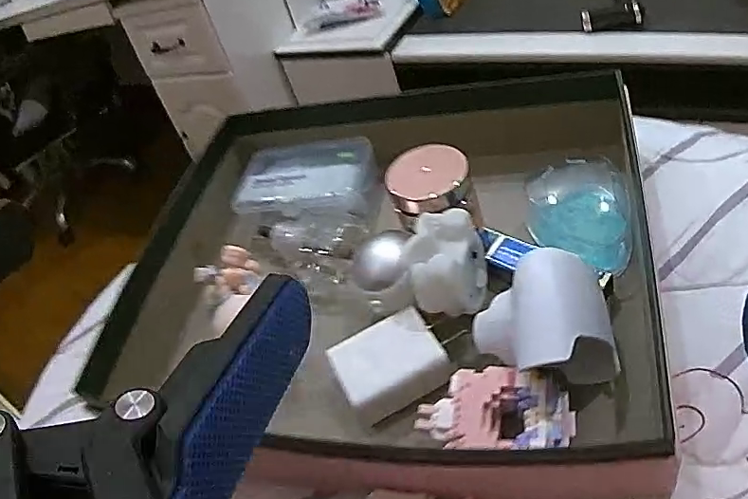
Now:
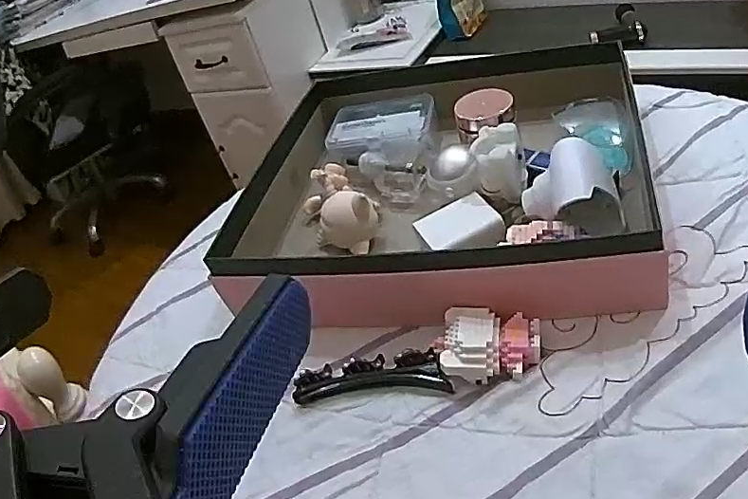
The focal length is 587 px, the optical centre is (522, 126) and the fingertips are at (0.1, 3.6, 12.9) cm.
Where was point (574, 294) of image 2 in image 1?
[544, 489]
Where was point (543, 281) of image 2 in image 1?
[501, 478]
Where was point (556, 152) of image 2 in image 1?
[526, 265]
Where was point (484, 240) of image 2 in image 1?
[421, 393]
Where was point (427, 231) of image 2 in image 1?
[345, 369]
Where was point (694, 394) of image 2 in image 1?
out of view
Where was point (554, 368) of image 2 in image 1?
out of view
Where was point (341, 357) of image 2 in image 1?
out of view
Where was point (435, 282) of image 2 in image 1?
[350, 466]
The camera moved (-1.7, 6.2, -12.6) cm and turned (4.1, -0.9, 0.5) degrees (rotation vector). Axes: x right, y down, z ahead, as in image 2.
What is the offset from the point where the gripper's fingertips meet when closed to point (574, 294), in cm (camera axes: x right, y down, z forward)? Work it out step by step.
In image 1: (544, 489)
Lens distortion: too large to triangulate
Depth: about 31.1 cm
Right of the camera: about 2.9 cm
Down from the camera: about 9.2 cm
Offset = (right, down, depth) - fingertips = (2.9, 9.2, 31.1) - (0.1, 3.6, 12.9) = (2.8, 5.6, 18.2) cm
Would the fingertips close on that exact spot? no
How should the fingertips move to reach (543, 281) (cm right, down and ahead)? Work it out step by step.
In image 1: (501, 478)
Lens distortion: too large to triangulate
Depth: about 30.6 cm
Right of the camera: about 1.2 cm
Down from the camera: about 8.3 cm
Offset = (right, down, depth) - fingertips = (1.2, 8.3, 30.6) - (0.1, 3.6, 12.9) = (1.1, 4.7, 17.7) cm
Would the fingertips close on that exact spot? no
